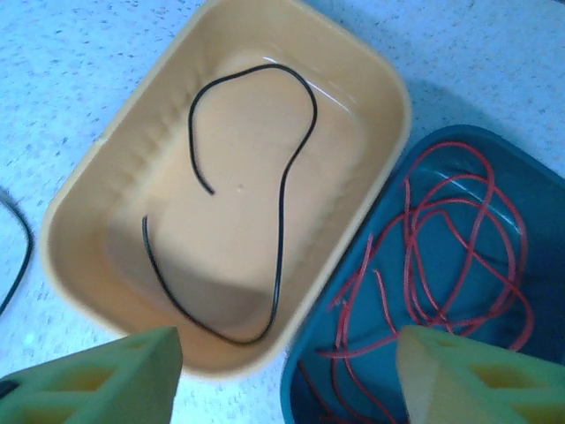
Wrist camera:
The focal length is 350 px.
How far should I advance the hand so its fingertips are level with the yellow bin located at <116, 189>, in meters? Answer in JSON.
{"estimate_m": 0.161}

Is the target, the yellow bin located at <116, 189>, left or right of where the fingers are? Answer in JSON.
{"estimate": "left"}

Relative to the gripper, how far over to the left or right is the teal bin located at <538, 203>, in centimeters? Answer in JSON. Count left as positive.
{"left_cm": -19.7}

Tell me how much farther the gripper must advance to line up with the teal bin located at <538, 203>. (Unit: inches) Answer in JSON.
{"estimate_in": 6.9}

